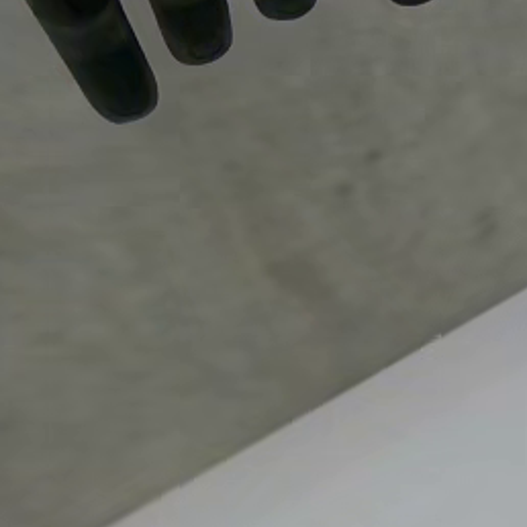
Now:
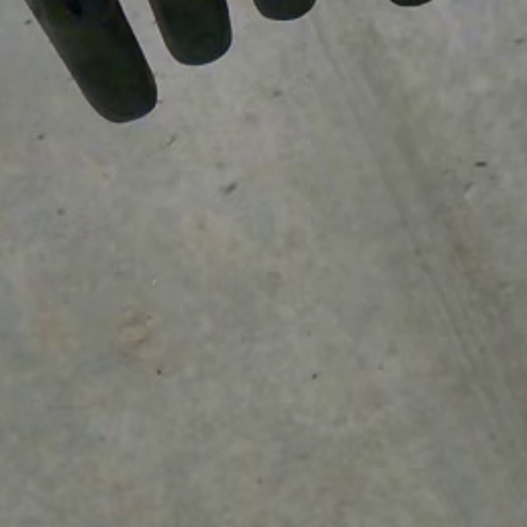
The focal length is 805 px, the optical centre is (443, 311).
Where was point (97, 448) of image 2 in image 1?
out of view
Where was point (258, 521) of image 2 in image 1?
out of view
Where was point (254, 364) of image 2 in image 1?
out of view
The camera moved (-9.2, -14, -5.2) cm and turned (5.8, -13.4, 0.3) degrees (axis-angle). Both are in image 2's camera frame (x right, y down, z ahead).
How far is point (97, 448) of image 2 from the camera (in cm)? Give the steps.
In image 1: out of view, so can't triangulate
Estimated depth ≈ 62.1 cm
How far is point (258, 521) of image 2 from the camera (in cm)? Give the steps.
In image 1: out of view, so can't triangulate
Estimated depth ≈ 64.6 cm
